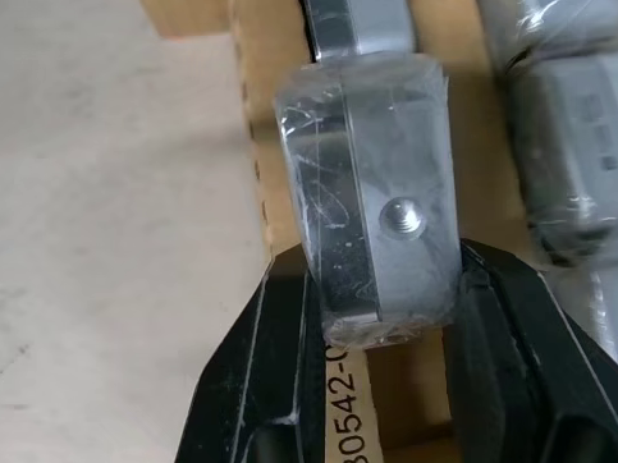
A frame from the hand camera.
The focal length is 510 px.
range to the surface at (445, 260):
0.078 metres
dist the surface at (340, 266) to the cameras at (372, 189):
0.013 metres
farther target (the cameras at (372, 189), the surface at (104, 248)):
the surface at (104, 248)
